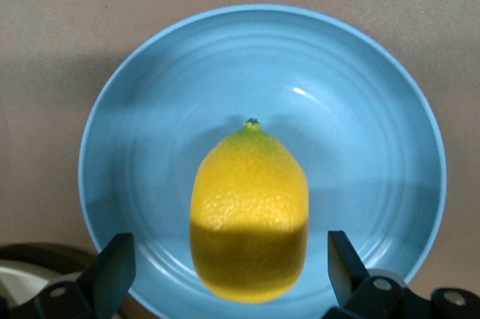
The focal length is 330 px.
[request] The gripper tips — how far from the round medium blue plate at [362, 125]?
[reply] 9.4 centimeters
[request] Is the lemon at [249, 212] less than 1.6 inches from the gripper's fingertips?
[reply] Yes
